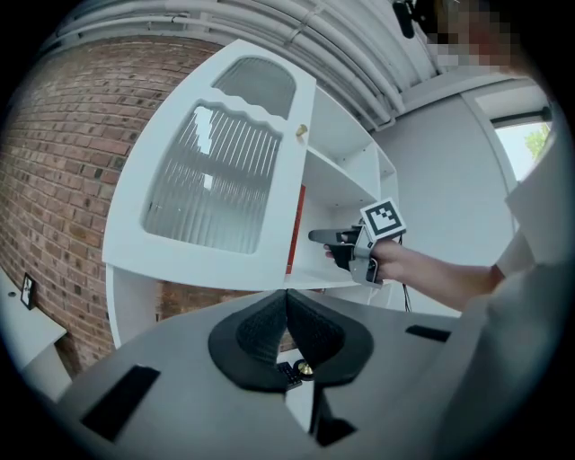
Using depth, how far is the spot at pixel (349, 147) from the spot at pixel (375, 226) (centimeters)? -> Around 60.9 cm.
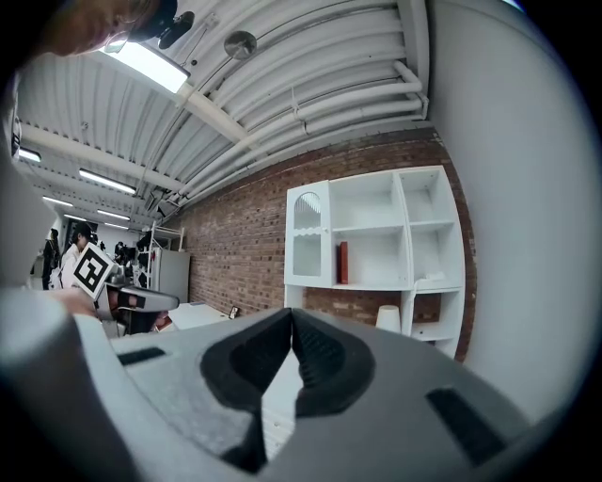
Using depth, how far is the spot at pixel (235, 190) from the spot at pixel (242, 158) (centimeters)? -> Around 52.5 cm.
